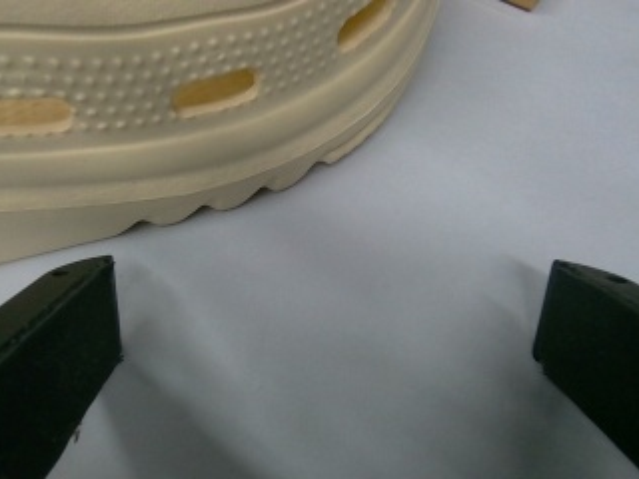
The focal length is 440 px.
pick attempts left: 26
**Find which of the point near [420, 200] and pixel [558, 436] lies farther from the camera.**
point near [420, 200]

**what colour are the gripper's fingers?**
they're black, or very dark.

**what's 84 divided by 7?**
it's 12

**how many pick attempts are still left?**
there are 26 pick attempts left.

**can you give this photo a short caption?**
wrist view near a clog-like shoe

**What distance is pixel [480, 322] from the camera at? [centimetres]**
11.1

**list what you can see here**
a beige clog-like item, two gripper fingers, a pale surface, a bit of something brown at the top edge

